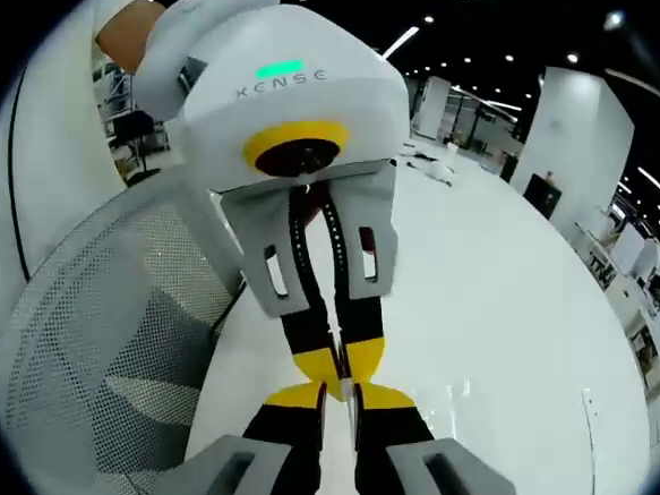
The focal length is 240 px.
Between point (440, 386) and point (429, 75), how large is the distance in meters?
6.251

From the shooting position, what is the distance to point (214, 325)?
25.1 cm

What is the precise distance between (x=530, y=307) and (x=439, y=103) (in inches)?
226.63

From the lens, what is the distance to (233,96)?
40mm

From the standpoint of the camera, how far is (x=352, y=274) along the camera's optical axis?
0.112 meters

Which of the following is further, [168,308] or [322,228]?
[322,228]

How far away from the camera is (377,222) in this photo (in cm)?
10.7

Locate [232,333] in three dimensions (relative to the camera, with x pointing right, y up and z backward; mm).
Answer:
(-106, -91, -231)

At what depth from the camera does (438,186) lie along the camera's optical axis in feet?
2.353

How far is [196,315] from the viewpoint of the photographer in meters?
0.237

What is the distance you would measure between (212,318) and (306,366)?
0.626 ft

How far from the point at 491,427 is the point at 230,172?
0.321m

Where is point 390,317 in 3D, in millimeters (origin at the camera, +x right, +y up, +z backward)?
(74, -86, -279)

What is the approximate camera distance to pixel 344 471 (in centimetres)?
13.5

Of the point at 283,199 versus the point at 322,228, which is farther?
the point at 322,228

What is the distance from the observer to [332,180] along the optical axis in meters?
0.102

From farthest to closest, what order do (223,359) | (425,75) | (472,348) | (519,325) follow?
(425,75) > (519,325) > (472,348) > (223,359)

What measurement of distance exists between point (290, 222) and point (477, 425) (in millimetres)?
275

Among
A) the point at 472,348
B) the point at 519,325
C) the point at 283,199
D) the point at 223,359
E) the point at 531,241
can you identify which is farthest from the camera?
the point at 531,241

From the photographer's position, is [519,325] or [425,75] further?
[425,75]

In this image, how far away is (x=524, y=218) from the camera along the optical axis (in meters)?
0.721

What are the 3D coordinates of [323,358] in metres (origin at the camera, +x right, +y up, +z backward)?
(-0.004, -0.058, -0.116)

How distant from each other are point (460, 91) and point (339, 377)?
20.061ft
